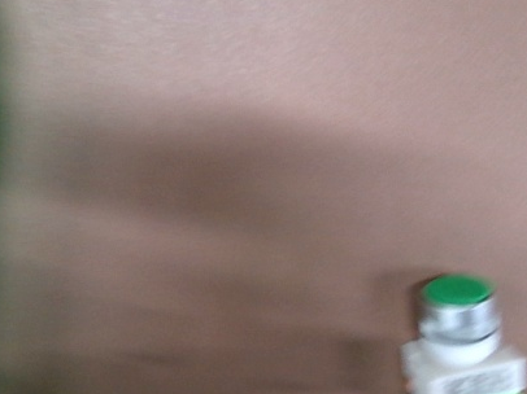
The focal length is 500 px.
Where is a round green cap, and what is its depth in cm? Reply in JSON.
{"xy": [458, 290], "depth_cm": 19.0}
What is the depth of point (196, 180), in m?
0.182
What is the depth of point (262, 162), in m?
0.182
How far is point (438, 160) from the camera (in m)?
0.188
